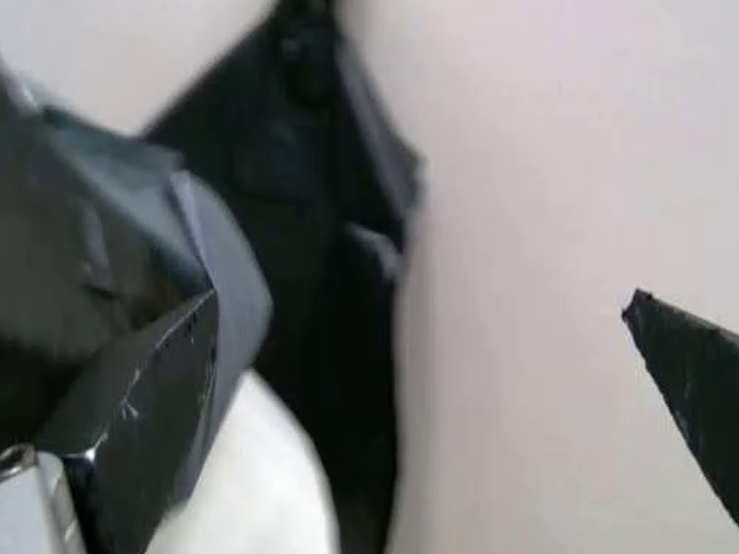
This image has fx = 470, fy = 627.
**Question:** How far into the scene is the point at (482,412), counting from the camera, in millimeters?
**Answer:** About 362 mm from the camera.

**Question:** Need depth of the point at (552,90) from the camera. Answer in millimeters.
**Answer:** The camera is 340 mm from the point at (552,90).

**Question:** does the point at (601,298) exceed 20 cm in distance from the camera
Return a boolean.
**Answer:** True

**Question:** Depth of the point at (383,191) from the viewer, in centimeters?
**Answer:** 32 cm, roughly.

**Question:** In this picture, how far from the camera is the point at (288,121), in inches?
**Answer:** The camera is 16 in from the point at (288,121).

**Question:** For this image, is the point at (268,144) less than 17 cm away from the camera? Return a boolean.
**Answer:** False

